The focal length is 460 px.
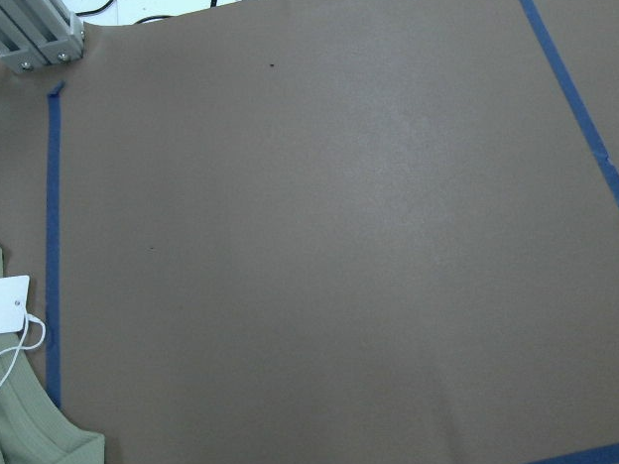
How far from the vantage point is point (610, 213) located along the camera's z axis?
1.001 ft

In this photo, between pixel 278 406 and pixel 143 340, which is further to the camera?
pixel 143 340

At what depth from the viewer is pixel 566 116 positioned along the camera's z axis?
1.095 ft

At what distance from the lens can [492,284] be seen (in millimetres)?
296

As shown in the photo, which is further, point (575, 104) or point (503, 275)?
point (575, 104)

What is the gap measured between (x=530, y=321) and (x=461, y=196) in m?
0.093

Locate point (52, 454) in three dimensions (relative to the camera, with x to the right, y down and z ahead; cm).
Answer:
(-15.8, 13.7, 28.2)

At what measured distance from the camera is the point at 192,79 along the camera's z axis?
1.250ft

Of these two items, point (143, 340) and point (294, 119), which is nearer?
point (143, 340)

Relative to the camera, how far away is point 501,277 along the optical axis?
29.7 centimetres

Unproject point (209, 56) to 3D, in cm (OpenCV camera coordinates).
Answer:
(-8.4, -14.9, 38.9)

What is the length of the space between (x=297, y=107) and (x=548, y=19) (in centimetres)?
21.5

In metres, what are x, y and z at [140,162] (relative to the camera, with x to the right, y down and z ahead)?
(-0.131, -0.054, 0.357)

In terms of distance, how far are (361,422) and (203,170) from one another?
0.687 feet

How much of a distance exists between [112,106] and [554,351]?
1.221 feet

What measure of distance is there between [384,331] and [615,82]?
257 mm

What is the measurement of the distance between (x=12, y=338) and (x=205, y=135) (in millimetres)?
198

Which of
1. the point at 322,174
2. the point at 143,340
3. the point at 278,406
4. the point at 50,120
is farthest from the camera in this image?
the point at 50,120

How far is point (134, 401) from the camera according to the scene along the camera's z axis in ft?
0.952

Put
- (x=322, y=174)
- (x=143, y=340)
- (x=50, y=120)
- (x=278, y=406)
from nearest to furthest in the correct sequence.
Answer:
(x=278, y=406) → (x=143, y=340) → (x=322, y=174) → (x=50, y=120)

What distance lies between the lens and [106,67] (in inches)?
15.55

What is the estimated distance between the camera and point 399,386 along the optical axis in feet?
0.914

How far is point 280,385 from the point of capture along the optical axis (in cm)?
28.5
